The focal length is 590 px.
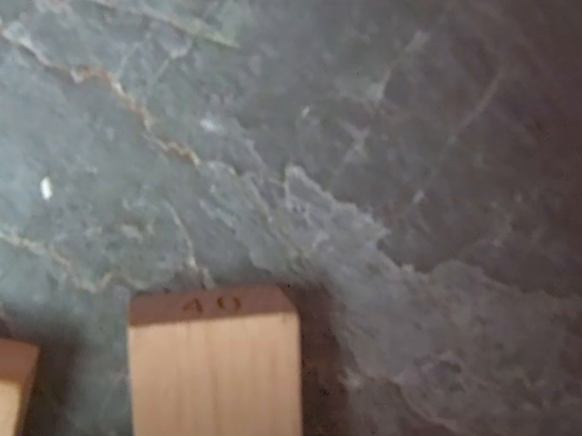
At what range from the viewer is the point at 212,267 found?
97 mm

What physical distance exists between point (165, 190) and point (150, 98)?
1.4 centimetres

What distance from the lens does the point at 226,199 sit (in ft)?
0.314

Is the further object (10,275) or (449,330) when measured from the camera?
(449,330)

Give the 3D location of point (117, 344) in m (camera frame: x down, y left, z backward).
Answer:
(0.019, 0.029, -0.095)

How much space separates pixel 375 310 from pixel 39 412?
59mm

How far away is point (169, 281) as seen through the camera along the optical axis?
96 millimetres

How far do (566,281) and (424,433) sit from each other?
0.118 feet

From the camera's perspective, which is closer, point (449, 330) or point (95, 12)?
point (95, 12)

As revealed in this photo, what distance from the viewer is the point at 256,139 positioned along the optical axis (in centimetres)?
9.5

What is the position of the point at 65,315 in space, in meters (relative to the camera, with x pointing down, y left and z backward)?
(0.015, 0.037, -0.092)

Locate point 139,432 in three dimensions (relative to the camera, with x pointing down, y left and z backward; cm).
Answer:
(2.9, 2.2, -8.4)

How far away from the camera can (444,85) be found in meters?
0.102

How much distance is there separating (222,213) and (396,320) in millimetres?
36

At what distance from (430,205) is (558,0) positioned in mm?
39

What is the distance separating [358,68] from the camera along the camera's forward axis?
98 millimetres

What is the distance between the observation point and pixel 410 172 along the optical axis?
10.3 centimetres

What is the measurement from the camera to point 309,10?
0.310ft

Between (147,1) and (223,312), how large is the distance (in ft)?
0.151

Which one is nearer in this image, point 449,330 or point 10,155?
point 10,155

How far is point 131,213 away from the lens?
0.092m
